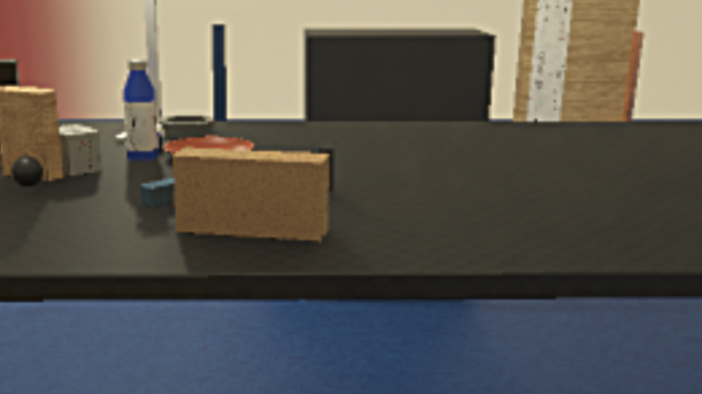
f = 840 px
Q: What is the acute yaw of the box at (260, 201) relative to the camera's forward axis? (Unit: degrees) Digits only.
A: 83
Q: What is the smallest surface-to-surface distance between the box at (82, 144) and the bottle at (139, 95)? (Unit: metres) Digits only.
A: 0.072
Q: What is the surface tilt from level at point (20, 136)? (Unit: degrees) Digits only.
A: 90
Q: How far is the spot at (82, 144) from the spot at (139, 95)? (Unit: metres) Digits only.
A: 0.128
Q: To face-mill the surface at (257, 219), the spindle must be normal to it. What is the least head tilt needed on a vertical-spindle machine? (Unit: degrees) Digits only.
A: 90
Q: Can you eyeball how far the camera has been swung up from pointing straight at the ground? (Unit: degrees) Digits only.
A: 75
